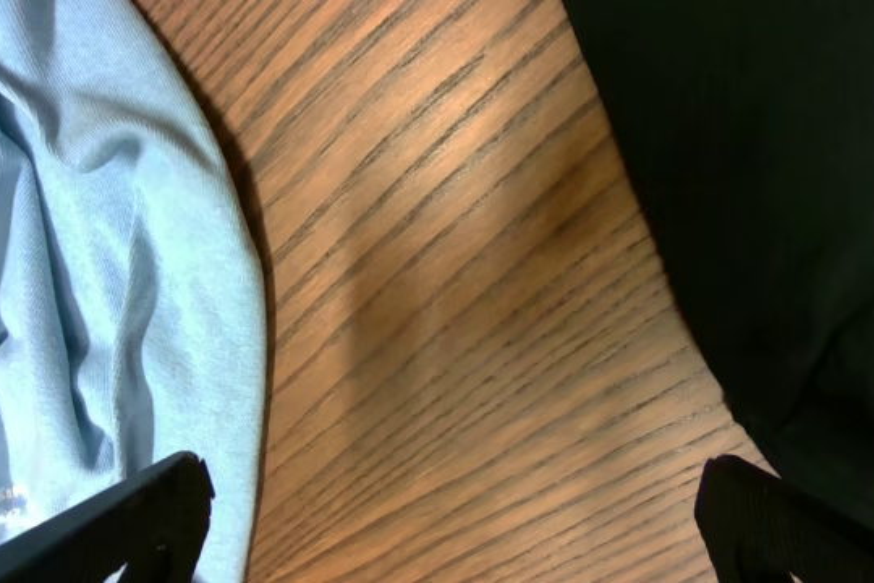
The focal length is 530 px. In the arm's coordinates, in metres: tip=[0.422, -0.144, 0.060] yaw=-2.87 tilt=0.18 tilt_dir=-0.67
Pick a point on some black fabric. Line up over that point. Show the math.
Black fabric: at (790, 104)
Where the gripper would land: (477, 343)
Error right in the picture ~ 0.077 m
Error up in the picture ~ 0.068 m
Picture right, in the arm's axes = (cos(yaw), sin(yaw)) = (cos(-2.87), sin(-2.87)) = (-0.963, -0.268)
Picture up, in the arm's axes = (-sin(yaw), cos(yaw)) = (0.268, -0.963)
Move = error right * picture right + error up * picture up = 0.077 * (-0.963, -0.268) + 0.068 * (0.268, -0.963) = (-0.056, -0.086) m
Goal = tip + move = (0.422, -0.144) + (-0.056, -0.086) = (0.366, -0.230) m
Length of the move = sqrt((-0.056)**2 + (-0.086)**2) = 0.103 m
Lined up already (within 0.02 m)? 0.103 >= 0.02, so no
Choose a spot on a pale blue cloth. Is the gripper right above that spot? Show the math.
Pale blue cloth: at (104, 345)
Where the gripper would land: (477, 343)
Error right in the picture ~ -0.126 m
Error up in the picture ~ -0.009 m
Picture right, in the arm's axes = (cos(yaw), sin(yaw)) = (cos(-2.87), sin(-2.87)) = (-0.963, -0.268)
Picture up, in the arm's axes = (-sin(yaw), cos(yaw)) = (0.268, -0.963)
Move = error right * picture right + error up * picture up = -0.126 * (-0.963, -0.268) + (-0.009) * (0.268, -0.963) = (0.119, 0.042) m
Goal = tip + move = (0.422, -0.144) + (0.119, 0.042) = (0.541, -0.102) m
Length of the move = sqrt(0.119**2 + 0.042**2) = 0.126 m
Lined up (within 0.02 m)? 0.126 >= 0.02, so no
